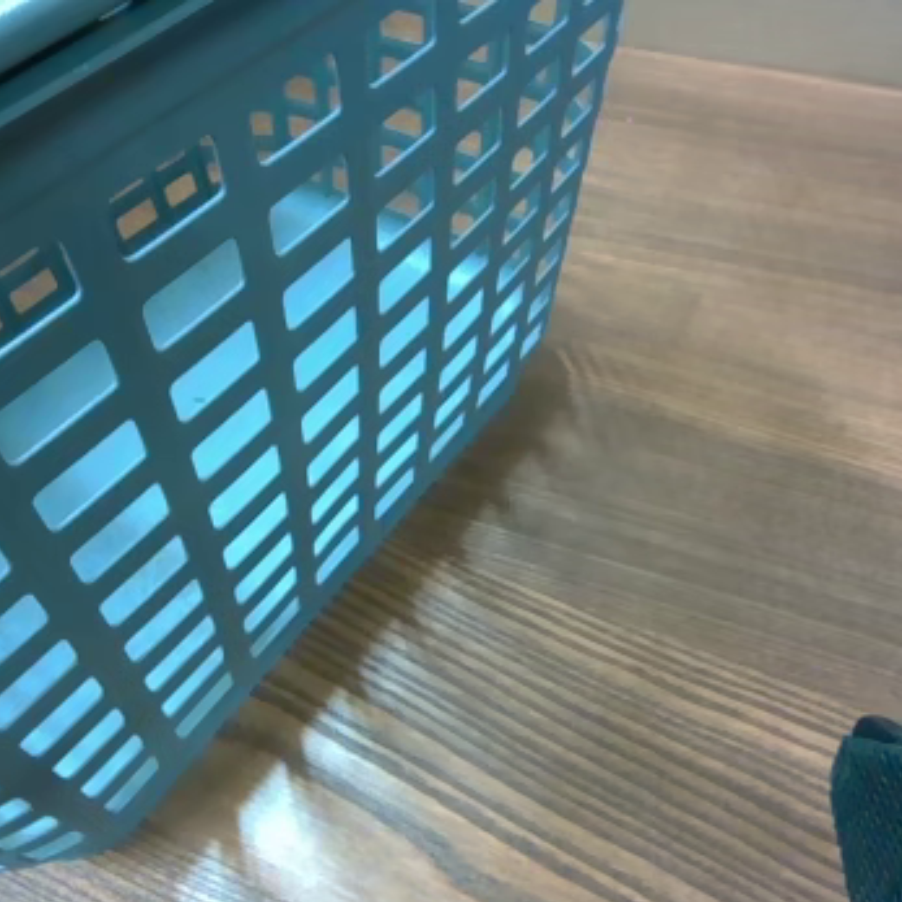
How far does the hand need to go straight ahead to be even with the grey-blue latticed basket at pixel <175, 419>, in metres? 0.100 metres.
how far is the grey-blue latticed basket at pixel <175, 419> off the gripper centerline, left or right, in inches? Left 2.0 inches.
